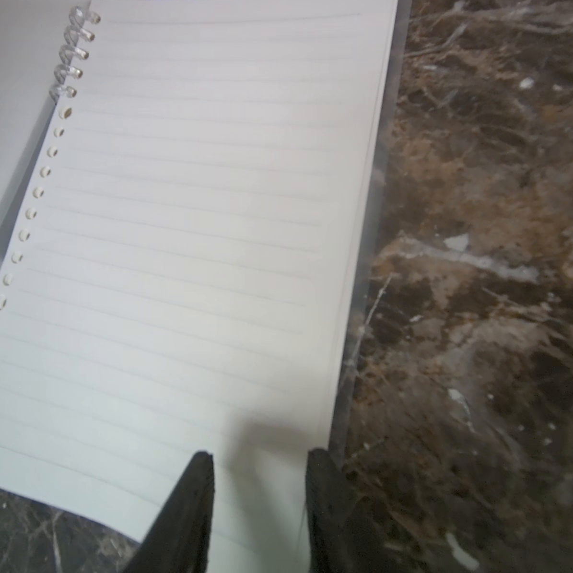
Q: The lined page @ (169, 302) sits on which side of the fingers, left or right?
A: left
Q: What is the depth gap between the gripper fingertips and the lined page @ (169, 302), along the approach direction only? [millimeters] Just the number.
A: 45
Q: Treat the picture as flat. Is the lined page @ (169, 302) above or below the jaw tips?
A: above
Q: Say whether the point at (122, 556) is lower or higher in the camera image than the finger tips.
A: lower
